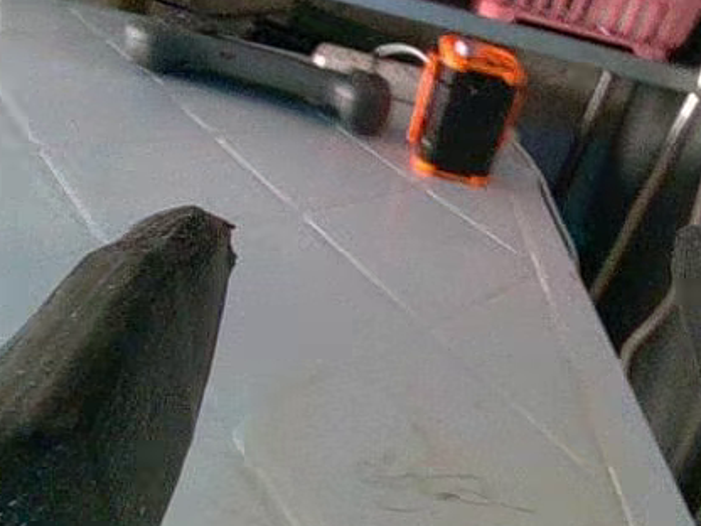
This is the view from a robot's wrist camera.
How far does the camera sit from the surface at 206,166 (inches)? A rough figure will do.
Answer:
16
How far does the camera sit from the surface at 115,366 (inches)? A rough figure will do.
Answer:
3
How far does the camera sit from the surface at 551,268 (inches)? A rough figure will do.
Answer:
15
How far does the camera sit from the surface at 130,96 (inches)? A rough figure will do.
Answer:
18
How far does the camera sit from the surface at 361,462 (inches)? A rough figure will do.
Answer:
9
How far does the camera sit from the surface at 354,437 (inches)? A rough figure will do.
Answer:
9
